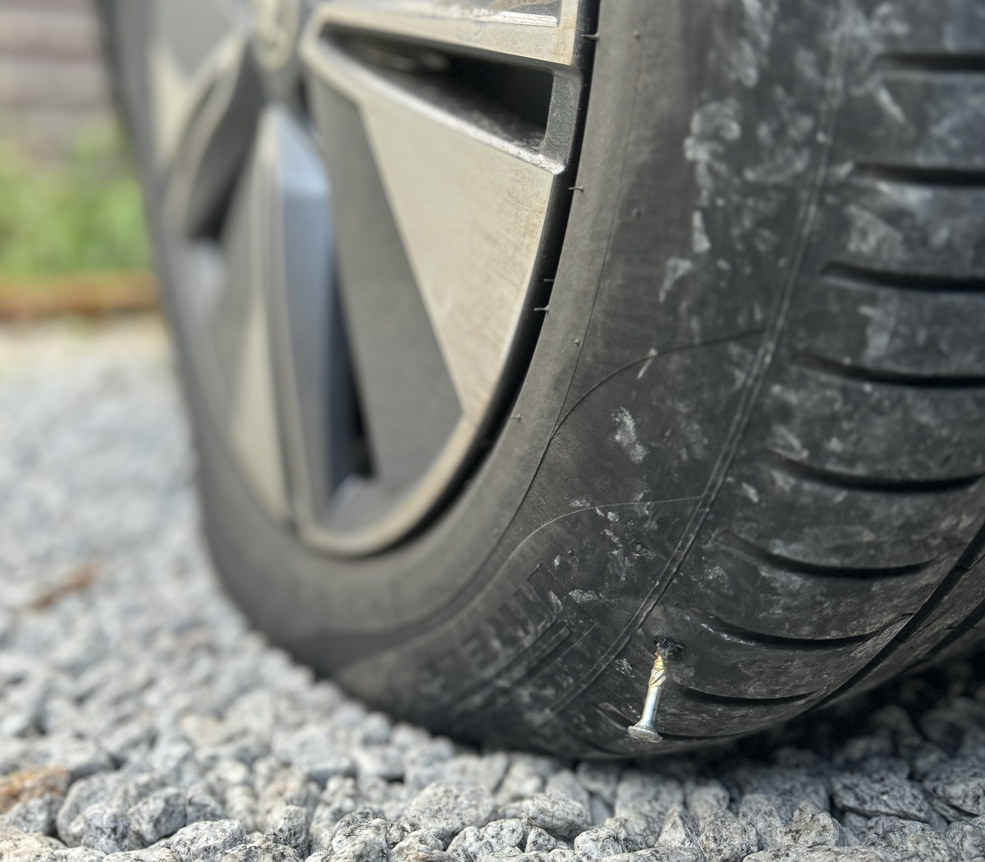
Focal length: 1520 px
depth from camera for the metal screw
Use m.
0.422 m.

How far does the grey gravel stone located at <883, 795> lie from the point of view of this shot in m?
0.447 m.

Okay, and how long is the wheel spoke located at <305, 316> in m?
0.165 m.

